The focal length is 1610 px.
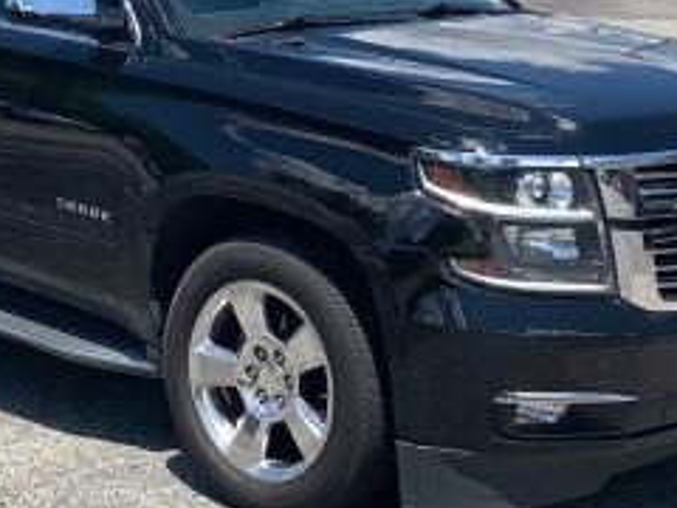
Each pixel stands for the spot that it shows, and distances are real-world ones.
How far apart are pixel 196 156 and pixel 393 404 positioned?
0.93m

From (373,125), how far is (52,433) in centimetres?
184

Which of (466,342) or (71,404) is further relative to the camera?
(71,404)

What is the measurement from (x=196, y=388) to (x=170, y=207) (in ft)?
1.76

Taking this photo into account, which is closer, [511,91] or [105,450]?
[511,91]

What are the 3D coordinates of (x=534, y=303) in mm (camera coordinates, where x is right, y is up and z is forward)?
(489, -123, 4060)

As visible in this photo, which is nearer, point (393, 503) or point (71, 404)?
point (393, 503)

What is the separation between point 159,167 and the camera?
15.5 ft

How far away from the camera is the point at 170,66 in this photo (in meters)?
4.75

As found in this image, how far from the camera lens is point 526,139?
13.4 feet

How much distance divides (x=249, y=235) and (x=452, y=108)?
754 millimetres

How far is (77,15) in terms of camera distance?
16.0 ft

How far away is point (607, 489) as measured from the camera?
4.93 metres

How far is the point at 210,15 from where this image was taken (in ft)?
16.2

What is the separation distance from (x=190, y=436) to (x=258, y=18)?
51.3 inches

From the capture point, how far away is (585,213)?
409cm

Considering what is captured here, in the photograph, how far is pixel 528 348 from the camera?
4059 mm

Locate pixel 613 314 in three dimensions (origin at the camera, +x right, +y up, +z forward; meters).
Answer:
(0.69, -0.15, 4.10)

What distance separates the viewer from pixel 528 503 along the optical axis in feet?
13.9

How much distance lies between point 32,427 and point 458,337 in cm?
196

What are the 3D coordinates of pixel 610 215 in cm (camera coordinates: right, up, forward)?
(69, 10, 411)
